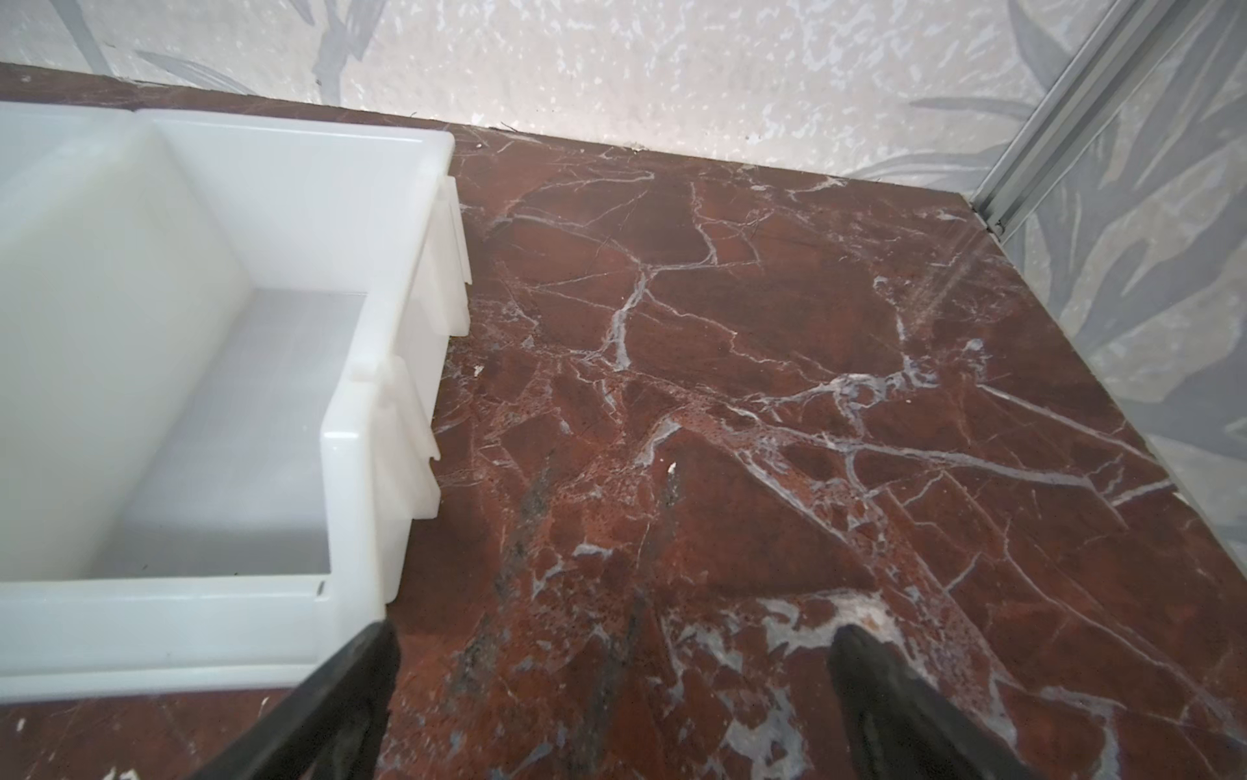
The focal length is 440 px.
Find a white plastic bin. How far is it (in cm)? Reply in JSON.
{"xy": [236, 272], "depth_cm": 21.1}
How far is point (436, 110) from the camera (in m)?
0.39
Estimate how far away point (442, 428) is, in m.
0.19
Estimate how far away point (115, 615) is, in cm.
10.6
